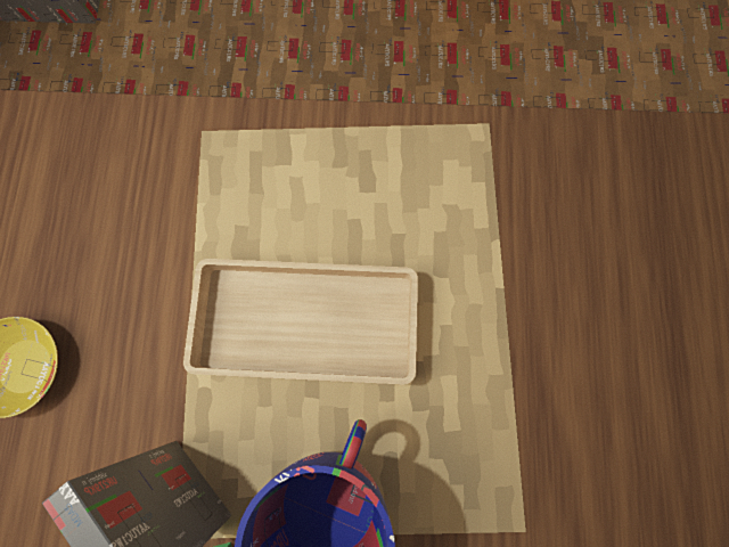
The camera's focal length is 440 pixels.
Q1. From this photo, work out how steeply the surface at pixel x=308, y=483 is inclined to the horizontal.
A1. 0 degrees

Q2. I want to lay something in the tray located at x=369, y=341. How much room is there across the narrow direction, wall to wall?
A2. 87 mm

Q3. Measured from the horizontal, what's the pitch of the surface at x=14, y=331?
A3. 43 degrees

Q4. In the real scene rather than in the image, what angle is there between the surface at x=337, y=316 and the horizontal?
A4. 0 degrees

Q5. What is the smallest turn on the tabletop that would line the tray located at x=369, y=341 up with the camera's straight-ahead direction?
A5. 84 degrees

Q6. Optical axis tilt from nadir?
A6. 12 degrees

